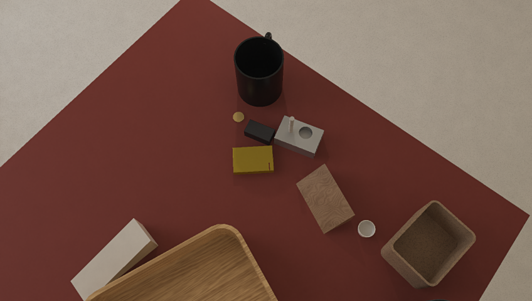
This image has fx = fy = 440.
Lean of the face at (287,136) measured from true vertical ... 89 degrees
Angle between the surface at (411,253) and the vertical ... 90 degrees
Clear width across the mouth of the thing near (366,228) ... 28 mm
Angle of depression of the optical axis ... 69 degrees
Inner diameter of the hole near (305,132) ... 26 mm
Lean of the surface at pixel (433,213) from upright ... 0 degrees
